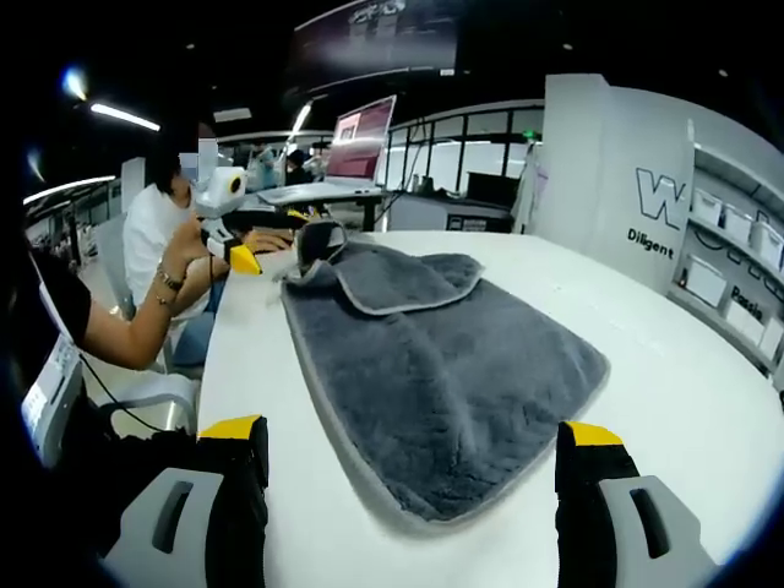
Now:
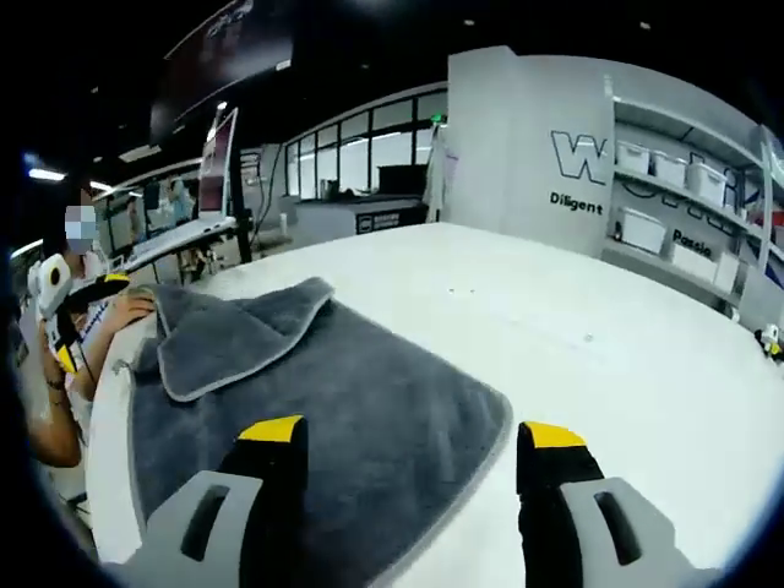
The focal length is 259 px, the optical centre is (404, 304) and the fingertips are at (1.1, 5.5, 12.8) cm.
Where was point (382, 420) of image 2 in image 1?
[539, 348]
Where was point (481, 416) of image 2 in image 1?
[594, 360]
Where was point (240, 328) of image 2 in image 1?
[418, 273]
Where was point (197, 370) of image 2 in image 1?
[384, 294]
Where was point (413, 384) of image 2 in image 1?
[554, 332]
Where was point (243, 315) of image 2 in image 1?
[420, 264]
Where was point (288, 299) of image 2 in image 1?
[454, 262]
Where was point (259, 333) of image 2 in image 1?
[435, 280]
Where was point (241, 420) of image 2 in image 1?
[432, 335]
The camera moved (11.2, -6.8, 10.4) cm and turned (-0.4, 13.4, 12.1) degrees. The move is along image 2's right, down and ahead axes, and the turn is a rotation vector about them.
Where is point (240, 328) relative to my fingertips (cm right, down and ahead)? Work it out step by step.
In image 1: (418, 273)
Lens distortion: too large to triangulate
Depth ≈ 24.8 cm
Right of the camera ≈ -18.4 cm
Down from the camera ≈ 2.8 cm
Offset = (right, down, depth) - fingertips = (-18.4, 2.8, 24.8) - (1.1, 5.5, 12.8) = (-19.5, -2.7, 12.0) cm
Between the fingers? no
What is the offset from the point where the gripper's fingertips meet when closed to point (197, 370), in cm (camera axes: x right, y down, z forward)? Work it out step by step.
In image 1: (384, 294)
Lens distortion: too large to triangulate
Depth ≈ 20.1 cm
Right of the camera ≈ -21.7 cm
Down from the camera ≈ 7.0 cm
Offset = (right, down, depth) - fingertips = (-21.7, 7.0, 20.1) - (1.1, 5.5, 12.8) = (-22.8, 1.5, 7.3) cm
Between the fingers? no
